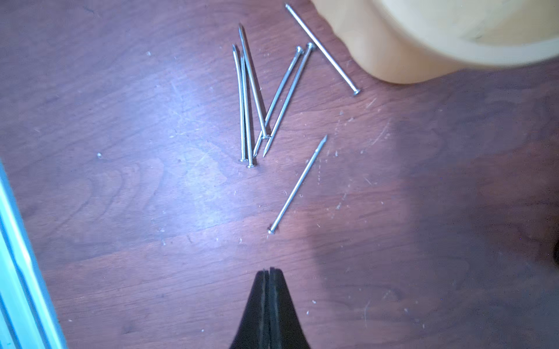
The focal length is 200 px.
**Length of the straight line joining the surface at column 425, row 315 and the surface at column 169, row 72? In cm, please. Round it. Return JSON.**
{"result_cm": 24}

**camera to the surface at column 314, row 31 distance pls
In cm, please. Round it. Return JSON.**
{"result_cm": 12}

**What depth would a depth sensor at the camera report for the surface at column 425, row 315? In cm, please. Round it. Return JSON.**
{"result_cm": 14}

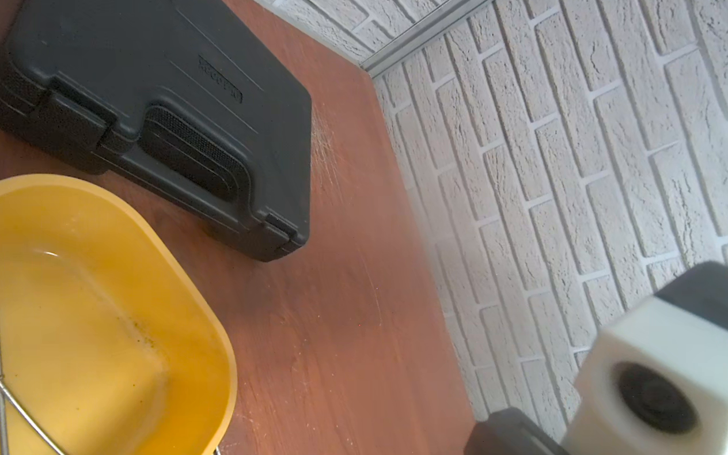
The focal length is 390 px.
**Length of the straight line joining the surface at column 97, row 171 and the surface at column 235, row 223? In cm, please. Round it. Return JSON.**
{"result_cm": 10}

**camera to the surface at column 97, row 171 distance pls
In cm, please. Round it. Return JSON.**
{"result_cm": 26}

**What depth would a depth sensor at the camera report for the surface at column 342, row 226? In cm, please. Round it. Return JSON.**
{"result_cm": 54}

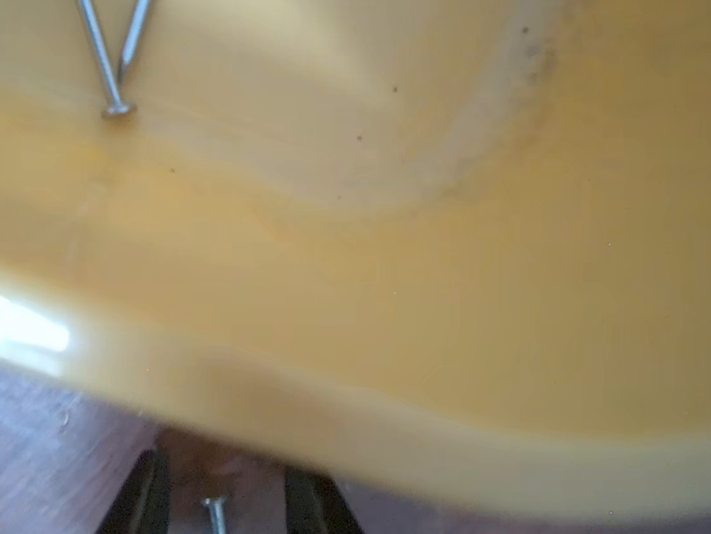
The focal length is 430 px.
**Length of the straight line joining the surface at column 596, row 533 and the surface at column 0, row 429? In cm, please. Round it. Return JSON.**
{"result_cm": 14}

**camera to the surface at column 0, row 429 distance pls
In cm, please. Round it. Return JSON.**
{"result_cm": 8}

**What depth would a depth sensor at the camera report for the surface at column 24, row 0? In cm, please. Round it. Return JSON.**
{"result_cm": 6}

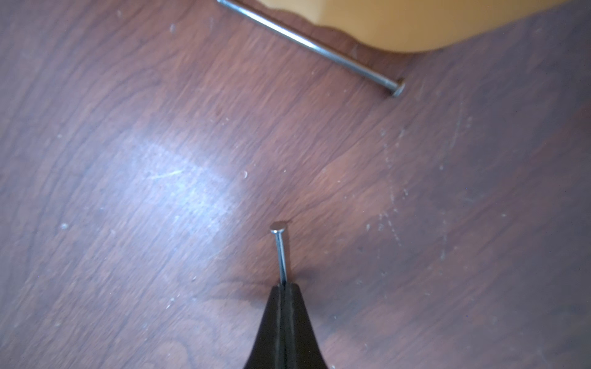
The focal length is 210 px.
**Length of the straight line joining the surface at column 127, row 226 and the surface at column 351, row 110? In cm, please. Round it. Return JSON.**
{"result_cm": 10}

**camera to the surface at column 351, row 110 distance pls
In cm, please. Round it. Return JSON.**
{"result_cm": 8}

**What depth would a depth sensor at the camera report for the surface at column 122, row 225? In cm, please. Round it. Return JSON.**
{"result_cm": 9}

